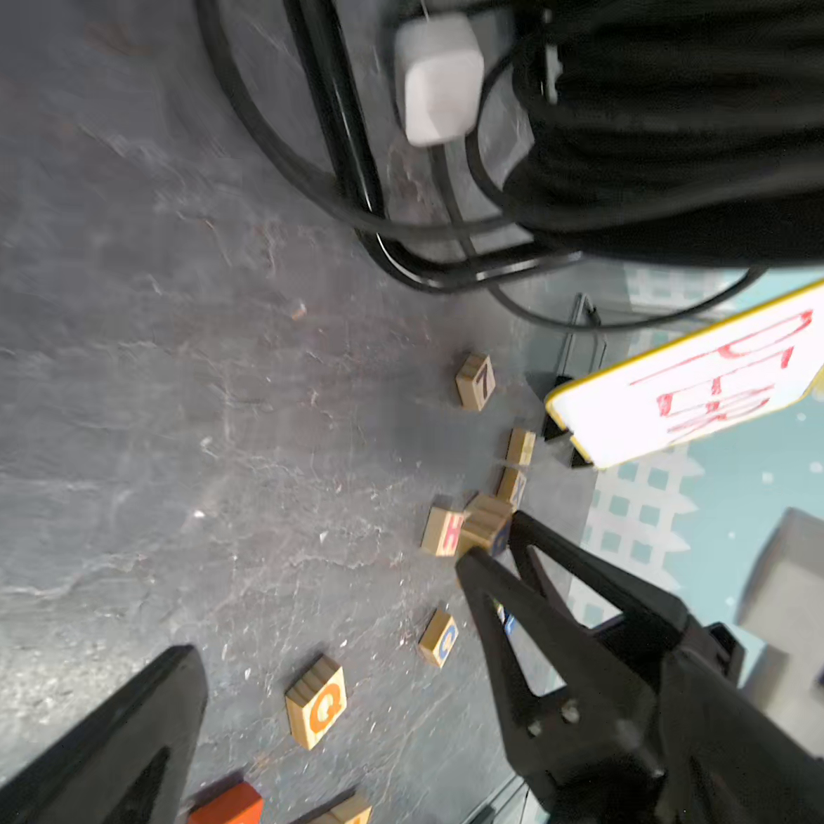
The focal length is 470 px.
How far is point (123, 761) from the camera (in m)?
0.073
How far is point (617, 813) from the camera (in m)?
0.159
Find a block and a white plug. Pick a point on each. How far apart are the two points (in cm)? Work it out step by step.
Block: pixel (316, 700), depth ≈ 24.7 cm
White plug: pixel (437, 57), depth ≈ 20.1 cm
Offset across the image ≈ 29.1 cm
Depth offset = 24.7 − 20.1 = 4.6 cm
Distance = √(offset across the image² + depth offset²) = √(29.1² + 4.6²) = 29.5 cm
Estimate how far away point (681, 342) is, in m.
0.389
